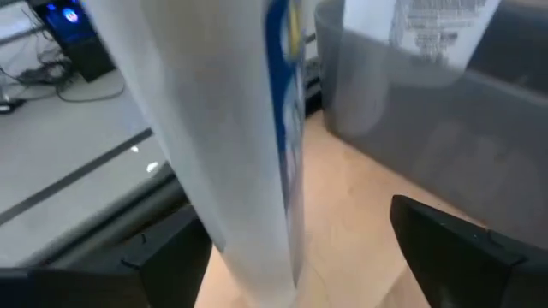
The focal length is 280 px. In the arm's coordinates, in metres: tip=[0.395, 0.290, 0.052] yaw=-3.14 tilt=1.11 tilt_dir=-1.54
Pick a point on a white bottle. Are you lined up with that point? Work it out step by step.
White bottle: at (206, 54)
Spot straight below the gripper: (301, 259)
Offset right in the image ≈ -0.016 m
Offset up in the image ≈ -0.023 m (measured parallel to the ground, though from here the point appears above the landing spot)
Image right, in the arm's axes = (cos(yaw), sin(yaw)) = (cos(-3.14), sin(-3.14)) = (-1.000, -0.002)
Image up, in the arm's axes = (-sin(yaw), cos(yaw)) = (0.002, -1.000)
Move = offset right × image right + offset up × image up = -0.016 × (-1.000, -0.002) + (-0.023) × (0.002, -1.000) = (0.016, 0.023) m
Target = tip + move = (0.395, 0.290) + (0.016, 0.023) = (0.411, 0.313) m
Distance to move = √(0.016² + 0.023²) = 0.028 m
Lined up (within 0.02 m)? 0.028 ≥ 0.02, so no
